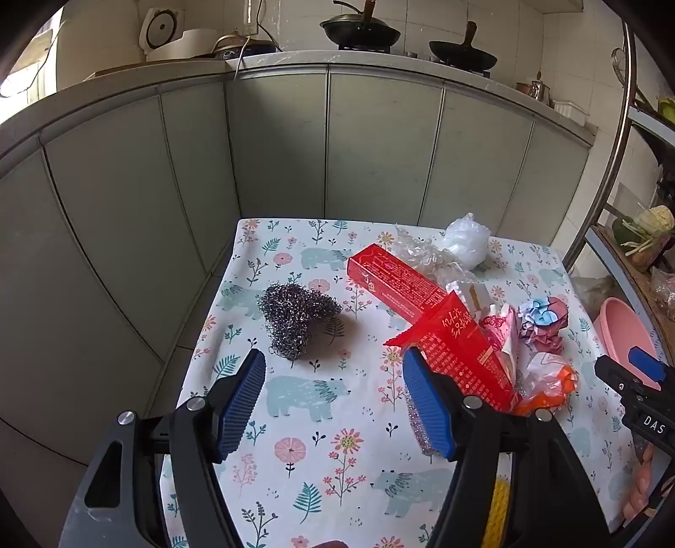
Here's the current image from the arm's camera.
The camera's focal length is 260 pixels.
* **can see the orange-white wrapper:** 1
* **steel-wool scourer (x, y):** (x=295, y=321)
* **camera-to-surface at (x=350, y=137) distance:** 32.3 in
